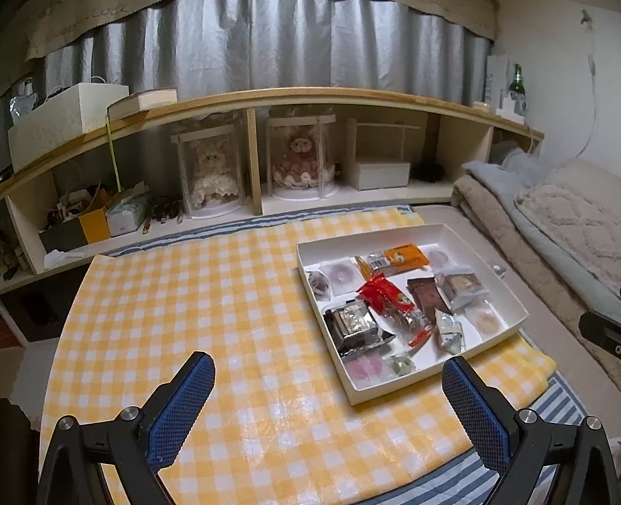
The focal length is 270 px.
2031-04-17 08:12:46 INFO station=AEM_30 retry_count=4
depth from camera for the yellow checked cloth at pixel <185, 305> 386 millimeters
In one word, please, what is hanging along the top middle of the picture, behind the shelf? Curtain
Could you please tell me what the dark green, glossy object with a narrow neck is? It is a green glass bottle.
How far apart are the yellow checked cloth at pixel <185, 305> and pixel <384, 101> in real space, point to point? 569 millimeters
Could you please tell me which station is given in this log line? AEM_30
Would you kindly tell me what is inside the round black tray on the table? The tray is actually white and rectangular, and it holds several wrapped snacks.
